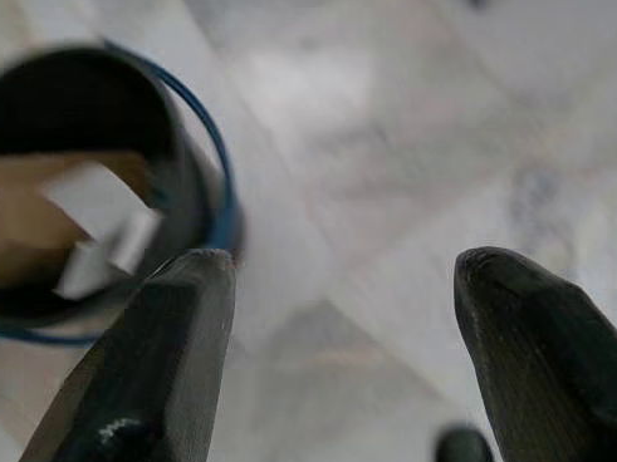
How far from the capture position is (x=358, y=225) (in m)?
0.741

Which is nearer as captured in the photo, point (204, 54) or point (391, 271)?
point (391, 271)

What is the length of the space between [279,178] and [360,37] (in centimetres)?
27.5

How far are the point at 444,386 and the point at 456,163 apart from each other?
12.21 inches

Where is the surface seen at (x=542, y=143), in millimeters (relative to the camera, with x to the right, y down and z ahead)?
(332, -124, 719)

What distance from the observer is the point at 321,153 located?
78.4 centimetres

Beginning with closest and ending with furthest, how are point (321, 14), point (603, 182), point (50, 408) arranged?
point (50, 408)
point (603, 182)
point (321, 14)

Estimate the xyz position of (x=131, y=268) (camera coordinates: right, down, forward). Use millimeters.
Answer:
(-174, 36, 500)

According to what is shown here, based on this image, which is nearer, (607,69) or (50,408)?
(50,408)

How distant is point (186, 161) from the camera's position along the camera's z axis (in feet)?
1.722

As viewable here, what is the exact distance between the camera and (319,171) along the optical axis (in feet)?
2.547

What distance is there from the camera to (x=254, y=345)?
0.739 meters

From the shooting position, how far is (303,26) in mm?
853

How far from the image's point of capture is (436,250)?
70.6 cm

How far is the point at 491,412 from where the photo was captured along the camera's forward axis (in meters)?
0.087

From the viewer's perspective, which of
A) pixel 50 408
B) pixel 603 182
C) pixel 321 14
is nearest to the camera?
pixel 50 408

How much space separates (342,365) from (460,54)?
514 millimetres

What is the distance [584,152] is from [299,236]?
0.418 m

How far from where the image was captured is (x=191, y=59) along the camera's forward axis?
87.7 cm

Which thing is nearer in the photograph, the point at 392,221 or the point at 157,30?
the point at 392,221

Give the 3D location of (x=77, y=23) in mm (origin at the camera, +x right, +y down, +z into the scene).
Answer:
(-431, -388, 941)

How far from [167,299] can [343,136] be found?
73.5cm

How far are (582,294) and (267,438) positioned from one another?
2.295 feet
